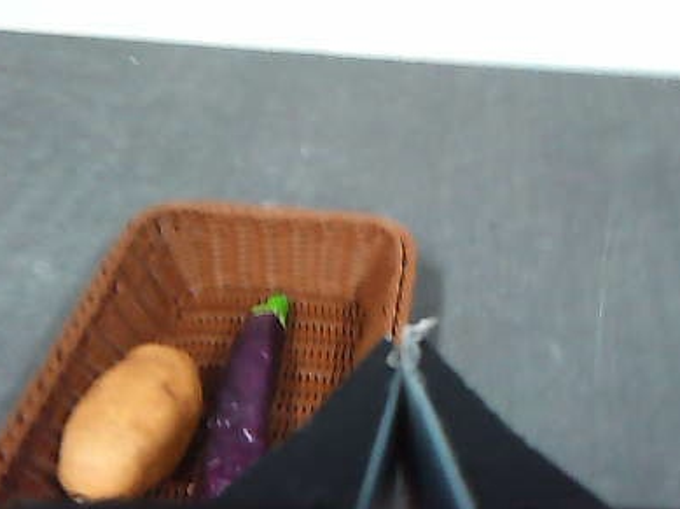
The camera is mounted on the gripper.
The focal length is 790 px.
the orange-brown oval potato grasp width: 2.3 inches
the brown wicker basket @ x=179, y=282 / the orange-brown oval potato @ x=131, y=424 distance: 6.2 inches
